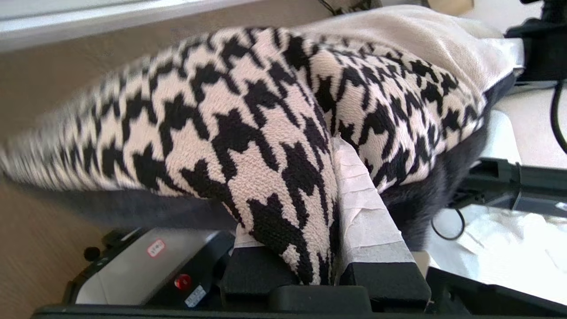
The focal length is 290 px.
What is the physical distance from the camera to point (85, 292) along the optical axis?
0.440 meters

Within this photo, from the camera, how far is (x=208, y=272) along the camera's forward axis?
0.585 meters

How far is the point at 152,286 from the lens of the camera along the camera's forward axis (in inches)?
19.97

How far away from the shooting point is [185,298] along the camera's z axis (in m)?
0.542
